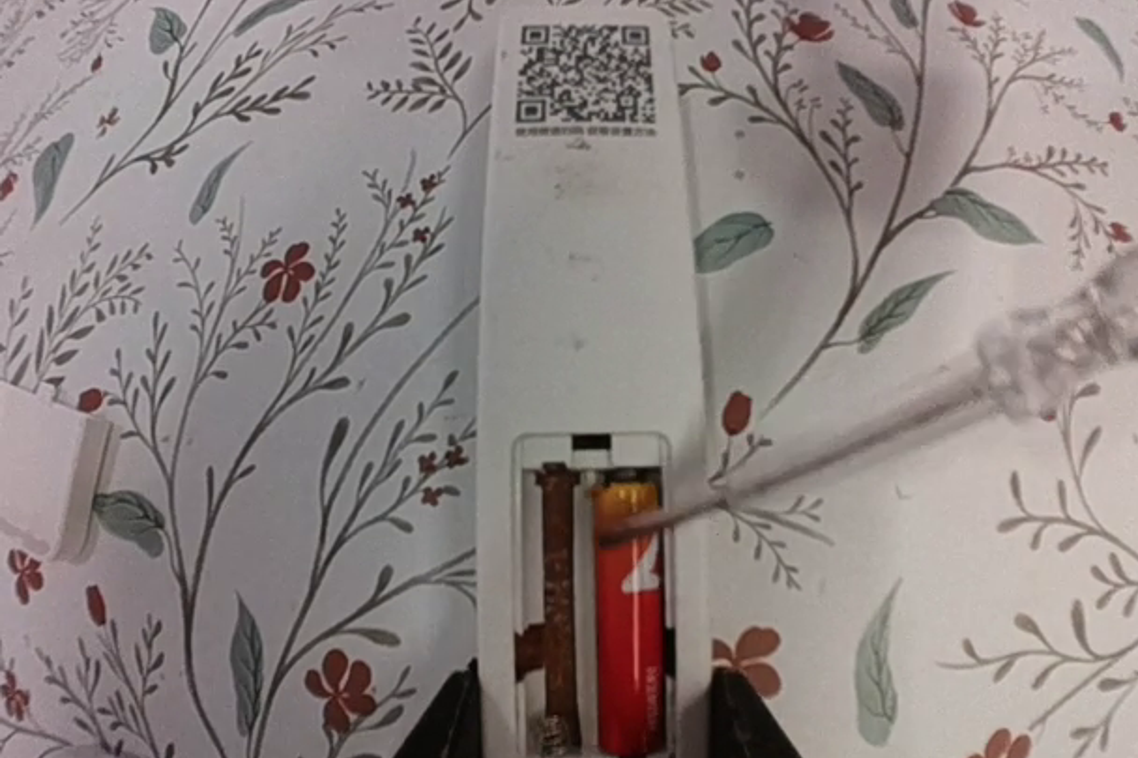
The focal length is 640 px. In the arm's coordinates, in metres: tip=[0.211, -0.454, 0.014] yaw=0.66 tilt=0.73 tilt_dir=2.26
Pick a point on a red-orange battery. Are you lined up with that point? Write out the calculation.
Red-orange battery: pixel (629, 590)
Spot straight below the gripper: (596, 700)
Gap right in the image ≈ 0.006 m
Gap up in the image ≈ 0.019 m
Image right, in the arm's axes = (cos(yaw), sin(yaw)) = (cos(0.66), sin(0.66)) = (0.790, 0.613)
Image up, in the arm's axes = (-sin(yaw), cos(yaw)) = (-0.613, 0.790)
Move = gap right · image right + gap up · image up = 0.006 · (0.790, 0.613) + 0.019 · (-0.613, 0.790) = (-0.007, 0.019) m
Goal = tip + move = (0.211, -0.454) + (-0.007, 0.019) = (0.204, -0.435) m
Length of the move = √((-0.007)² + 0.019²) = 0.02025 m
Lined up (within 0.02 m)? 0.02025 ≥ 0.02, so no
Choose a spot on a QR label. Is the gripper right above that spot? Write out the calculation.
QR label: pixel (584, 81)
Spot straight below the gripper: (596, 700)
Gap right in the image ≈ -0.001 m
Gap up in the image ≈ 0.106 m
Image right, in the arm's axes = (cos(yaw), sin(yaw)) = (cos(0.66), sin(0.66)) = (0.790, 0.613)
Image up, in the arm's axes = (-sin(yaw), cos(yaw)) = (-0.613, 0.790)
Move = gap right · image right + gap up · image up = -0.001 · (0.790, 0.613) + 0.106 · (-0.613, 0.790) = (-0.066, 0.083) m
Goal = tip + move = (0.211, -0.454) + (-0.066, 0.083) = (0.145, -0.371) m
Length of the move = √((-0.066)² + 0.083²) = 0.106 m
Lined up (within 0.02 m)? 0.106 ≥ 0.02, so no
